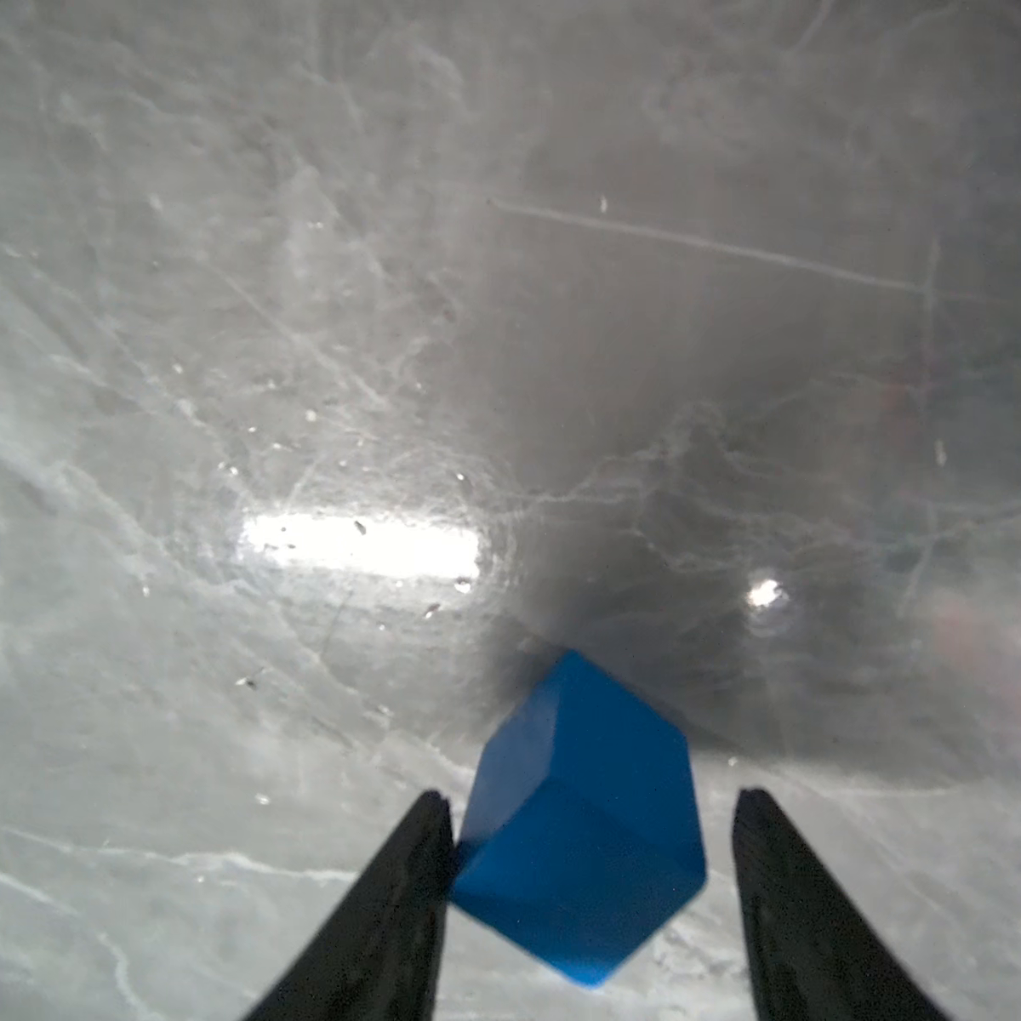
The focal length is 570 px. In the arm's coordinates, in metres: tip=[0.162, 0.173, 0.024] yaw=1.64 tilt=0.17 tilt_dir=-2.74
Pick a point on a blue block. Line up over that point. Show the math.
Blue block: pixel (583, 822)
Spot straight below the gripper: (590, 833)
Offset right in the picture ~ -0.001 m
Offset up in the picture ~ 0.012 m
Picture right, in the arm's axes = (cos(yaw), sin(yaw)) = (cos(1.64), sin(1.64)) = (-0.069, 0.998)
Picture up, in the arm's axes = (-sin(yaw), cos(yaw)) = (-0.998, -0.069)
Move = offset right * picture right + offset up * picture up = -0.001 * (-0.069, 0.998) + 0.012 * (-0.998, -0.069) = (-0.012, -0.002) m
Goal = tip + move = (0.162, 0.173) + (-0.012, -0.002) = (0.150, 0.171) m
Distance to move = sqrt((-0.012)**2 + (-0.002)**2) = 0.012 m
Lined up before the move (within 0.02 m)? 0.012 < 0.02, so yes
